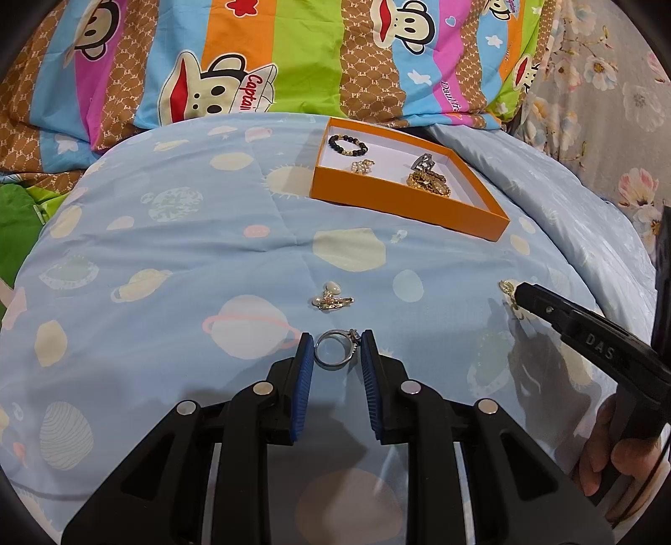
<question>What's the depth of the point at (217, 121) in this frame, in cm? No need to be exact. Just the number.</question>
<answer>33</answer>
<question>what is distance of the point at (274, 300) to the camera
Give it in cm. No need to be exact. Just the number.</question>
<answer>15</answer>
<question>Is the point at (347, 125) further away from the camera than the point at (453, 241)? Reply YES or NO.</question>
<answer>YES</answer>
